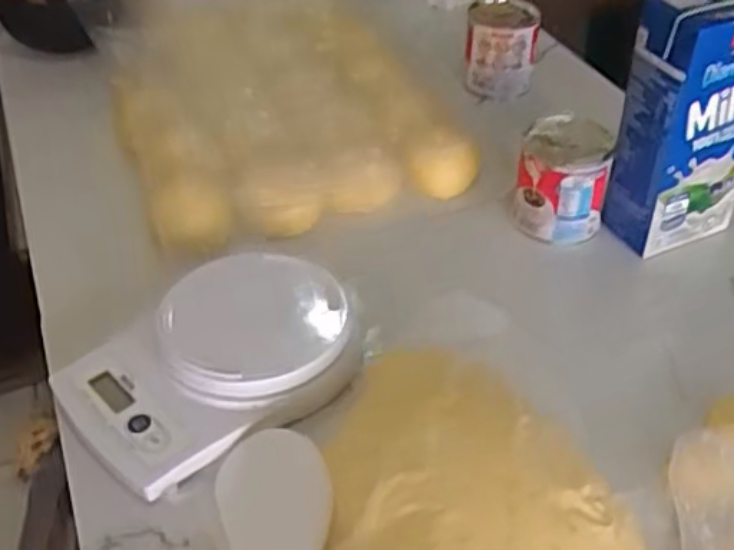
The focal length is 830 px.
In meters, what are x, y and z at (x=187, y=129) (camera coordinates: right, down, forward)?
(-0.150, -0.122, 0.708)

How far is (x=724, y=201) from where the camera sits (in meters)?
0.64

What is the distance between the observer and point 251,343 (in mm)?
592

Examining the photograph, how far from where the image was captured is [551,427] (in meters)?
0.47

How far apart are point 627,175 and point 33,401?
127.2 centimetres

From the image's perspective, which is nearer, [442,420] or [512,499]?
[512,499]

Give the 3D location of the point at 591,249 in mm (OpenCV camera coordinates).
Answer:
(180, -20, 660)

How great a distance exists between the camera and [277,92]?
0.78 metres

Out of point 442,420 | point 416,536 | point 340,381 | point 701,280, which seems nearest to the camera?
point 416,536

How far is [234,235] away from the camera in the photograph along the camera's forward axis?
0.68 metres

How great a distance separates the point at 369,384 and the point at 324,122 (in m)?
0.37

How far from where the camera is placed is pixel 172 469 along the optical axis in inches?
19.25

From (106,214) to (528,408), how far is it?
0.42 meters

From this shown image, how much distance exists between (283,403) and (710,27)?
0.36 metres

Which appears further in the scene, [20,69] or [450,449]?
[20,69]

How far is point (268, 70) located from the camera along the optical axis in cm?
75.4

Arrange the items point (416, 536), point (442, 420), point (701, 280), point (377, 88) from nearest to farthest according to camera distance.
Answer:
point (416, 536) → point (442, 420) → point (701, 280) → point (377, 88)

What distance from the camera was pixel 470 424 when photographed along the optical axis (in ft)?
1.51

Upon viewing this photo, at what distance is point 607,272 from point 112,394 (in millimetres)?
388

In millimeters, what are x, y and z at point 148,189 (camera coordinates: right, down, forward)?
(-178, -70, 691)

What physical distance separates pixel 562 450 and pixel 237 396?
0.20 meters

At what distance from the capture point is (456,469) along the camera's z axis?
434 millimetres
